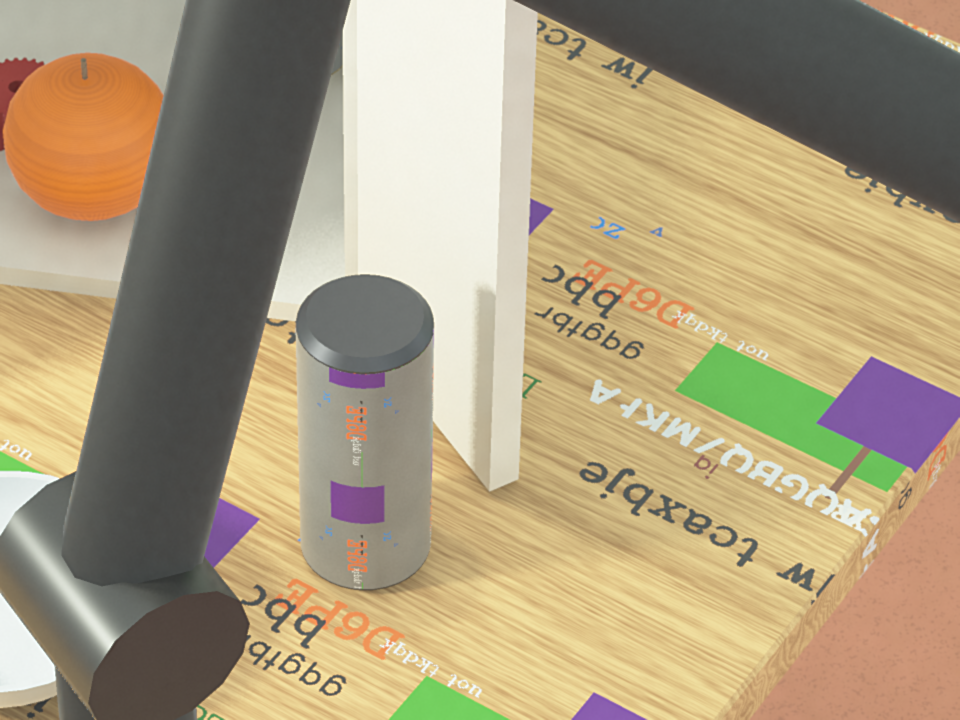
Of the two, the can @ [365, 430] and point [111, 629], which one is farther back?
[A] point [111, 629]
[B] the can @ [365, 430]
B
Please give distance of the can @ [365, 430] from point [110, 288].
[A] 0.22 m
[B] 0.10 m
A
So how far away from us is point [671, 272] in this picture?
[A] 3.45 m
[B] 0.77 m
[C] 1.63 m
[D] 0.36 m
C
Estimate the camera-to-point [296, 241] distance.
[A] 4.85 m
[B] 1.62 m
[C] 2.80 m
B
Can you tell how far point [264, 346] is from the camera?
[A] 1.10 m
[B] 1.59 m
B
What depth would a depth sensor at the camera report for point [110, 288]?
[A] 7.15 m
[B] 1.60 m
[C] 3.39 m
B
